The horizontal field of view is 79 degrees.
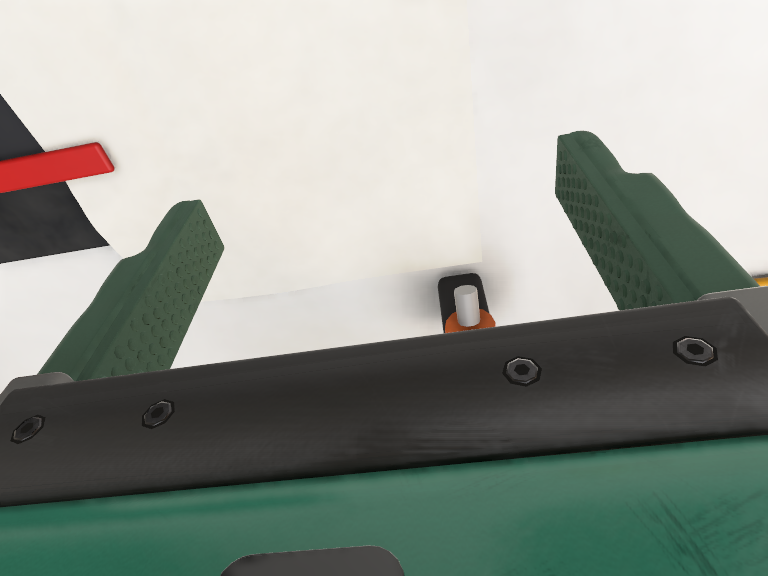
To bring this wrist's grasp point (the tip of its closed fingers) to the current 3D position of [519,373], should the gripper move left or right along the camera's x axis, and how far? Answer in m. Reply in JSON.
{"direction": "right", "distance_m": 0.019}

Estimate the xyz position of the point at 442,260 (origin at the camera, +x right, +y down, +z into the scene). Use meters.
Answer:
(0.052, -0.025, 0.419)

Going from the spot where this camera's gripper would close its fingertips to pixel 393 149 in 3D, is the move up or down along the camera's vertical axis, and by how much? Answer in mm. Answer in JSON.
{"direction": "up", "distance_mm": 75}

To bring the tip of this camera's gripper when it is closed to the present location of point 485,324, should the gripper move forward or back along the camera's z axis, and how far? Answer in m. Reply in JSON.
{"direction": "forward", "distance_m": 0.183}

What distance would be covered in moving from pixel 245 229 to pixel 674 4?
33.2 cm

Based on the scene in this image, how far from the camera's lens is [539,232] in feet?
1.312

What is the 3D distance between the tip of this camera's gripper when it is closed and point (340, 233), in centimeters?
25.4

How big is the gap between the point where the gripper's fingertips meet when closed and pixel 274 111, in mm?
213

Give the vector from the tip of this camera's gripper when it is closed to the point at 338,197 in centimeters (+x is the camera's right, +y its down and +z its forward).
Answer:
(-3.4, -4.4, 22.8)

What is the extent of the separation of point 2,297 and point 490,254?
46.4cm

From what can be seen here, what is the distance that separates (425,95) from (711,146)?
0.718ft

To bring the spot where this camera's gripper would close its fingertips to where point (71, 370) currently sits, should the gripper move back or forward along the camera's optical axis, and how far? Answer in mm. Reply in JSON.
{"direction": "back", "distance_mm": 54}

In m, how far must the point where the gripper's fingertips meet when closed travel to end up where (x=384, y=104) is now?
0.207

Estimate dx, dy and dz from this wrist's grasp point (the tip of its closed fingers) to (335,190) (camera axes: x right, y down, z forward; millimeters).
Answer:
(-36, -48, 224)

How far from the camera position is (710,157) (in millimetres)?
355

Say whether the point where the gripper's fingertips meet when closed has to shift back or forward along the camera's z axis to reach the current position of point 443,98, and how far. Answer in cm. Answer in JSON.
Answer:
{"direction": "forward", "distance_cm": 17.8}

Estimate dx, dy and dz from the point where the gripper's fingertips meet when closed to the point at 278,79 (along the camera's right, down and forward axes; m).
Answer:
(-0.068, -0.110, 0.164)

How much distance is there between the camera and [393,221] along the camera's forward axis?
15.47 inches

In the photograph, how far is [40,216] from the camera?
38.1 centimetres

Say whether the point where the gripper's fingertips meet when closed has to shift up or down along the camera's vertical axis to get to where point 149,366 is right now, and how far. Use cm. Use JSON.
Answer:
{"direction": "down", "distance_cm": 4.8}
